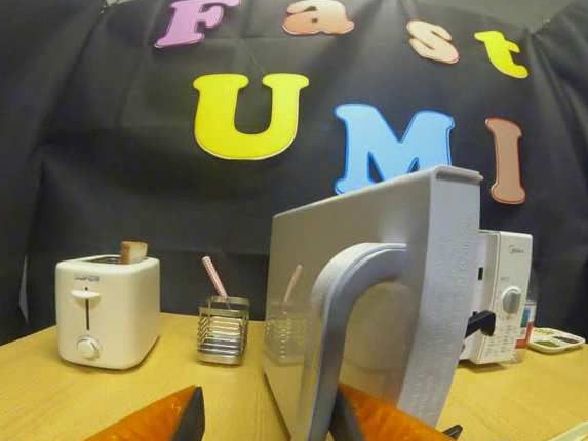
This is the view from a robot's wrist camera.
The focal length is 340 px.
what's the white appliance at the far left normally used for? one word Toasting
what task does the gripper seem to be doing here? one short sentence It seems to be opening or closing the microwave door by its handle.
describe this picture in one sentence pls A gripper with orange fingers is at the handle of an open microwave door on a wooden table, with a white toaster and a metal utensil holder to the left and colorful letters on a black backdrop.
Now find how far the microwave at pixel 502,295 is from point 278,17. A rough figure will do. 42 inches
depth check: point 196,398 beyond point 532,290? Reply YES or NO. NO
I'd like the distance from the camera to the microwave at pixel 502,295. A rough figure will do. 17 inches
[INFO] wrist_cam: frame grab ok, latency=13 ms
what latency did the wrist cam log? The logged latency was 13 ms.
